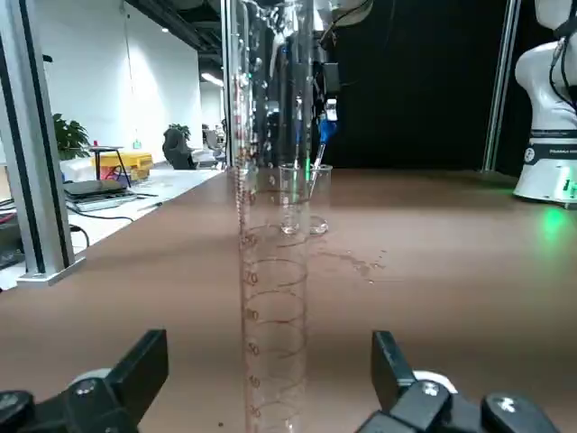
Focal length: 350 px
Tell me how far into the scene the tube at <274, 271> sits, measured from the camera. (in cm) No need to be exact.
around 14 cm
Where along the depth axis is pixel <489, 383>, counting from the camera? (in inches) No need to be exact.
around 11 in
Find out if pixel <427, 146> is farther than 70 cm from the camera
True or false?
true
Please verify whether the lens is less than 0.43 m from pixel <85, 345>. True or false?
true
